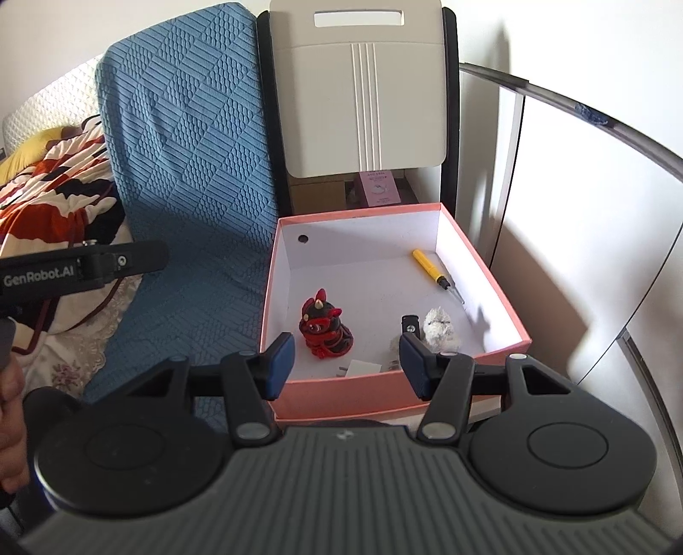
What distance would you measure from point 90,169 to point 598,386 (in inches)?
46.57

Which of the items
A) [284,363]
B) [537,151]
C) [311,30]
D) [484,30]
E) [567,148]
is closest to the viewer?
[284,363]

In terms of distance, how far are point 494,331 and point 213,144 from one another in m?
0.561

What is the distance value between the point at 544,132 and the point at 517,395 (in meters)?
0.530

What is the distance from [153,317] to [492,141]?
795 mm

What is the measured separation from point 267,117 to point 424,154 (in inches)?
11.54

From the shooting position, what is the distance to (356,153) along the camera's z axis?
539 mm

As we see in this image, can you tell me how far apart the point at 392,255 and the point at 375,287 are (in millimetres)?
92

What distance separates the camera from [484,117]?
603 millimetres

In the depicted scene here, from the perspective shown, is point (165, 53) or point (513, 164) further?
point (513, 164)

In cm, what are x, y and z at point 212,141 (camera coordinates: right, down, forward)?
(-24.0, -21.8, 50.6)

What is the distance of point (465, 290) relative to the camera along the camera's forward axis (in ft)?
1.640

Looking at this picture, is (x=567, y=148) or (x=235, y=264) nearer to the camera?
(x=567, y=148)

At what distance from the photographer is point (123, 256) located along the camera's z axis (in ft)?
0.481

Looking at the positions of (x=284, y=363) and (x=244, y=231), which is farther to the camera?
(x=244, y=231)

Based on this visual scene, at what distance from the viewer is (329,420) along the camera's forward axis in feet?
1.116

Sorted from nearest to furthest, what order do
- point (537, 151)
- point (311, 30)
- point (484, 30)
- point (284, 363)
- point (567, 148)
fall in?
1. point (284, 363)
2. point (567, 148)
3. point (311, 30)
4. point (537, 151)
5. point (484, 30)

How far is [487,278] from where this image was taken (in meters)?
0.407

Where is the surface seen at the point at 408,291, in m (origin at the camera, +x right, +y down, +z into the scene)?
(0.116, 0.056, 0.555)

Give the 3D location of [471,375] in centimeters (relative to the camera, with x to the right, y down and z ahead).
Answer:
(3.5, 3.2, 7.8)

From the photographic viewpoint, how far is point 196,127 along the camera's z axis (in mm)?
490

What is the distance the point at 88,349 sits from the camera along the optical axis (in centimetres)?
41.7

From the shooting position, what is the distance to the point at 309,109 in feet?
1.598
